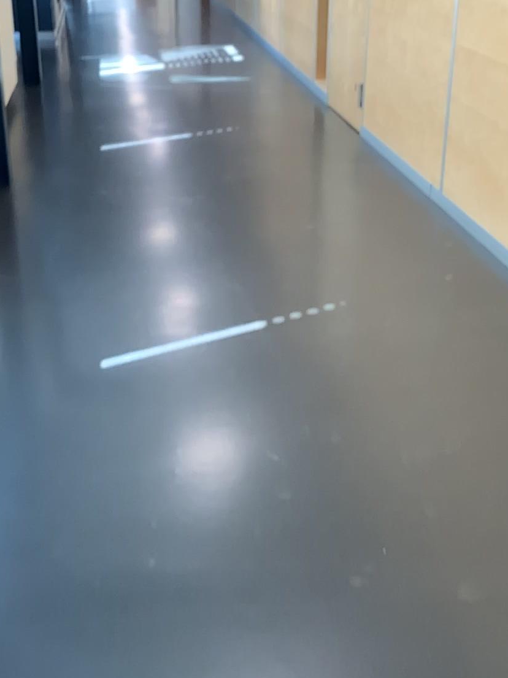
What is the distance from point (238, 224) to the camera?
4.97 m

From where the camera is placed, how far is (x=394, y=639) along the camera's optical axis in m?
2.23

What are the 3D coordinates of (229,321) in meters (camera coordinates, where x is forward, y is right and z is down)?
(3.84, -0.10, -0.07)

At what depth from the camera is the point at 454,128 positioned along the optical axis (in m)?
4.79

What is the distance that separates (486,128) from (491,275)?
0.66 meters

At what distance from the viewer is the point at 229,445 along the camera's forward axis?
2986 millimetres

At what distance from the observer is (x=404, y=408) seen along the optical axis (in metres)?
3.22

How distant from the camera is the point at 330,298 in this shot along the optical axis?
4.08 metres

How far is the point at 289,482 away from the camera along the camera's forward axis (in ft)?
9.21

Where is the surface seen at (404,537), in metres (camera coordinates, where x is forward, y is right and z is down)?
(2.58, 0.38, 0.51)

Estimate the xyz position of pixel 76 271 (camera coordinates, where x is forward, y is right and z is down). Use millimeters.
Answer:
(4344, -785, -301)

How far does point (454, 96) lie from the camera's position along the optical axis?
475 centimetres

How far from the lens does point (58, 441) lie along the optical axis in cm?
299
